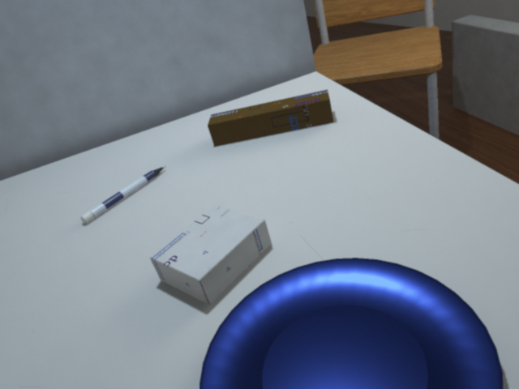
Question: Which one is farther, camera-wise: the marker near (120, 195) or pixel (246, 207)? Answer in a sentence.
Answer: I'd go with the marker near (120, 195).

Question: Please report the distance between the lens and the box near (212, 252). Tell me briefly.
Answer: 44.0 cm.

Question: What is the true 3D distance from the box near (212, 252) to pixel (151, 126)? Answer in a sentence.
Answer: My estimate is 52.2 cm.

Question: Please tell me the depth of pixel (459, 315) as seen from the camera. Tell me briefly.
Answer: Maybe 33.4 cm.

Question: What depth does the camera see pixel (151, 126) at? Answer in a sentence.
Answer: The camera is 89.6 cm from pixel (151, 126).

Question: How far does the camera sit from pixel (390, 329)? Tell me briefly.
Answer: About 35.1 cm from the camera.

